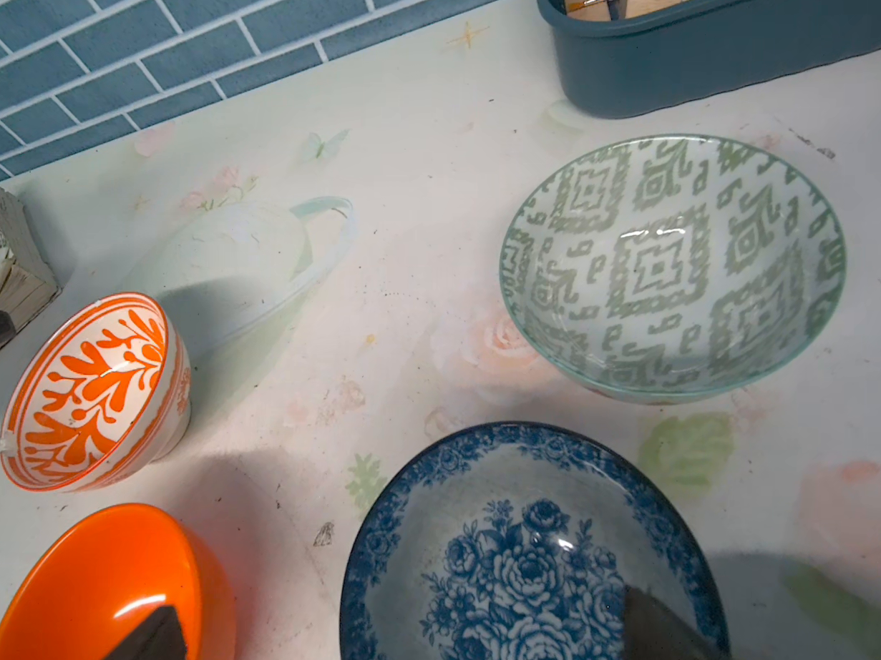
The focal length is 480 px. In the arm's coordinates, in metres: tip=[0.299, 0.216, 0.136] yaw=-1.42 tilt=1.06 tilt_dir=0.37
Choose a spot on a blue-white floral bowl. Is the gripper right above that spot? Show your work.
Blue-white floral bowl: pixel (509, 570)
Going straight down, the gripper lands at: (504, 643)
Error right in the picture ≈ 0.005 m
Error up in the picture ≈ 0.024 m
Picture right, in the arm's axes = (cos(yaw), sin(yaw)) = (cos(-1.42), sin(-1.42)) = (0.150, -0.989)
Picture up, in the arm's axes = (-sin(yaw), cos(yaw)) = (0.989, 0.150)
Move = error right × picture right + error up × picture up = 0.005 × (0.150, -0.989) + 0.024 × (0.989, 0.150) = (0.024, -0.001) m
Goal = tip + move = (0.299, 0.216) + (0.024, -0.001) = (0.323, 0.215) m
Distance to move = √(0.024² + (-0.001)²) = 0.024 m
Lined up (within 0.02 m)? 0.024 ≥ 0.02, so no
